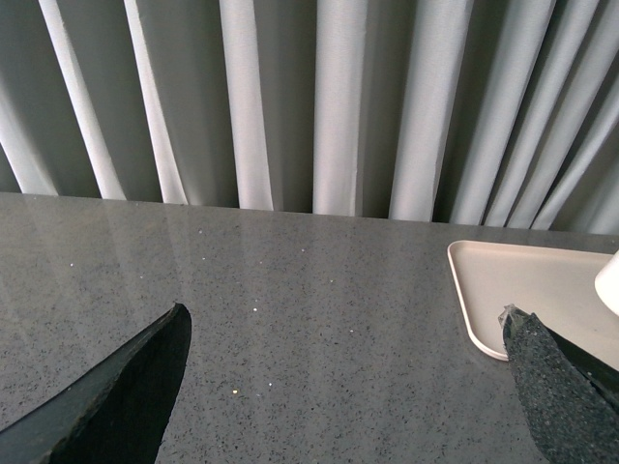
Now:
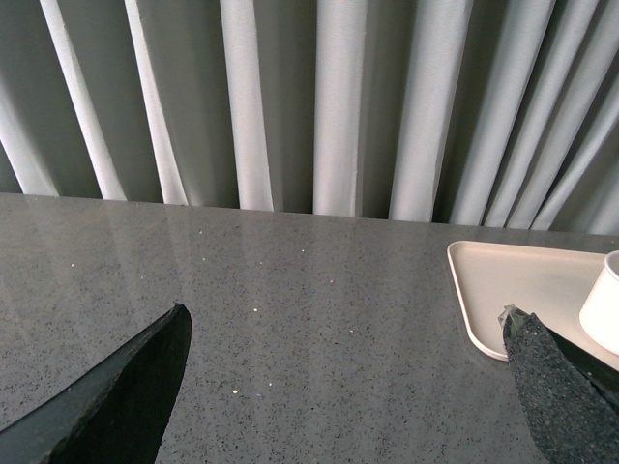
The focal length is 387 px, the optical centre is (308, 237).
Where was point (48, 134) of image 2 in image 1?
[48, 134]
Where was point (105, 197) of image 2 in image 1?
[105, 197]
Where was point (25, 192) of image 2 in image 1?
[24, 192]
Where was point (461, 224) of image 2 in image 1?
[462, 224]
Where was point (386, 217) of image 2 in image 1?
[386, 216]
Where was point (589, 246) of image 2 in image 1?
[590, 245]
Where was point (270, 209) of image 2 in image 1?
[270, 208]
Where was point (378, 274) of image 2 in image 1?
[378, 273]
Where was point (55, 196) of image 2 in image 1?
[54, 196]
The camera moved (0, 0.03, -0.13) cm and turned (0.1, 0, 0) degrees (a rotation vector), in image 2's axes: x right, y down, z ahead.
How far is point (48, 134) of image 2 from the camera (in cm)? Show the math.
Same point in image 1: (48, 134)
Lens distortion: small
Corrected for the turn = (48, 134) rotated by (-0.1, 0, 0) degrees = (48, 135)
Parallax in y = 135 − 134 = 1 px, too small to triangulate
Depth ≈ 66.1 cm
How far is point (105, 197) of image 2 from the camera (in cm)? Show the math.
Same point in image 1: (105, 197)
Lens distortion: small
Corrected for the turn = (105, 197) rotated by (-0.1, 0, 0) degrees = (105, 198)
Parallax in y = 198 − 197 = 1 px, too small to triangulate
Depth ≈ 70.3 cm
